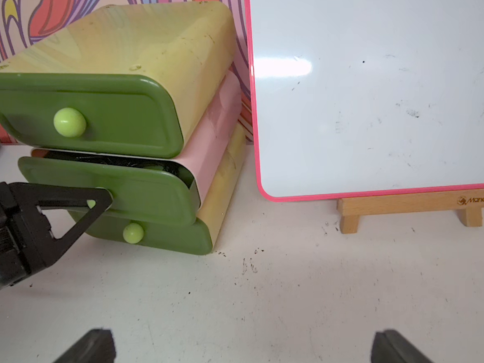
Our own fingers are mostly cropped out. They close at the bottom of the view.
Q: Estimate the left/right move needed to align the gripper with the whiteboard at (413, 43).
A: Measured left/right from the fingertips, the whiteboard sits 181 millimetres right.
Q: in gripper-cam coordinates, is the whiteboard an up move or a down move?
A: From the wrist cam's viewpoint, getting the tool on the whiteboard means going up.
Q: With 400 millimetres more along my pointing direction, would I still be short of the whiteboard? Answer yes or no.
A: No
